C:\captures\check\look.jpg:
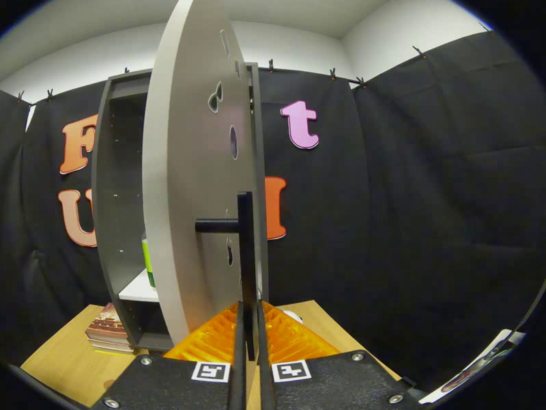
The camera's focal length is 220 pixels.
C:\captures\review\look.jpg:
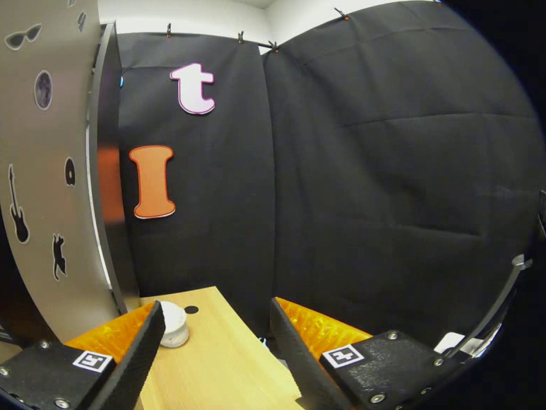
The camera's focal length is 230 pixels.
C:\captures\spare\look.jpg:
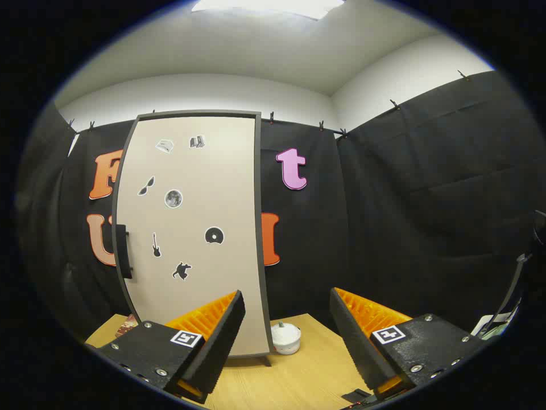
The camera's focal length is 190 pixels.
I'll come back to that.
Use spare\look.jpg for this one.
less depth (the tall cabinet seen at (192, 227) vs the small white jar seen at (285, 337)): the tall cabinet
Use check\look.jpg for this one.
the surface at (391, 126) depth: 0.438m
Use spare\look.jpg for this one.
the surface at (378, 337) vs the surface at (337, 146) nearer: the surface at (378, 337)
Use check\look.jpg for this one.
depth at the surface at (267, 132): 0.432m
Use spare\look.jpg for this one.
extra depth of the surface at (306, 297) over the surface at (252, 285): 0.566m
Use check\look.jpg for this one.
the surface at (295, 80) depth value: 0.456m
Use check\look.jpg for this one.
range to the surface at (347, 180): 0.492m
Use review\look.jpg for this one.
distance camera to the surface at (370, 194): 0.351m
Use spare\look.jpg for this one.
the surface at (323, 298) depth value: 1.013m
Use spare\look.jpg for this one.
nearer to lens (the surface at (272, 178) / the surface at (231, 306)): the surface at (231, 306)
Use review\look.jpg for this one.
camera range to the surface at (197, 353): 0.234m
